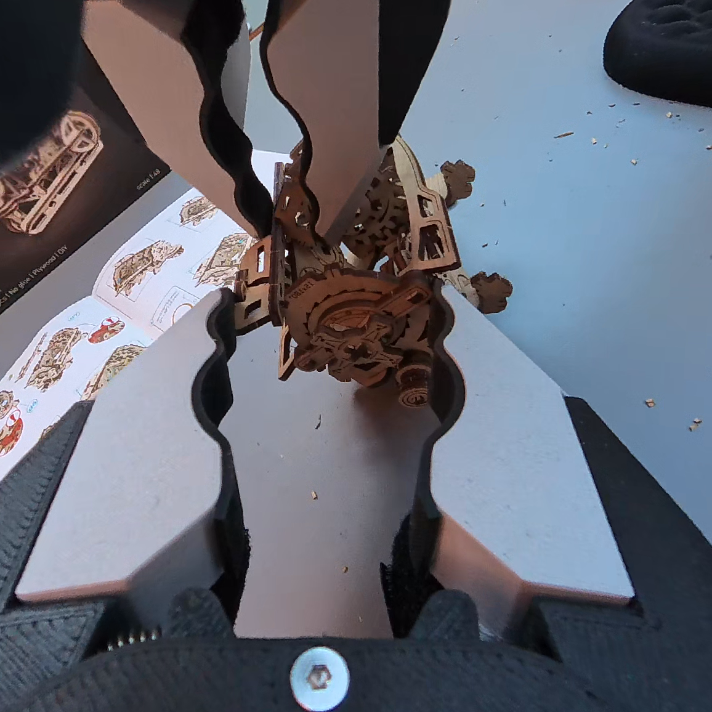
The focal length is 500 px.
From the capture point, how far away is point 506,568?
66mm

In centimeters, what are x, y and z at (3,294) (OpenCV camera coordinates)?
(-26.8, -4.7, 36.2)

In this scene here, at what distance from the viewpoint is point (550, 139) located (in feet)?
0.79

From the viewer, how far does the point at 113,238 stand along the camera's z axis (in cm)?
36.4

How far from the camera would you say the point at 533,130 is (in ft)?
0.82

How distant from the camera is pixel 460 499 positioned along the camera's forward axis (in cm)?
7.5

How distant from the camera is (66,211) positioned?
0.36 m

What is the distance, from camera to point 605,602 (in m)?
0.06

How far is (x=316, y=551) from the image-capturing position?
0.17m

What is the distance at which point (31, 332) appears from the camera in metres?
0.34

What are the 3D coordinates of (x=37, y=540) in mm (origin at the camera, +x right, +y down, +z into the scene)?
(-44, 25, 67)

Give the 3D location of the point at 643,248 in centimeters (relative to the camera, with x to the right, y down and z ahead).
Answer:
(10.7, -4.1, 19.0)
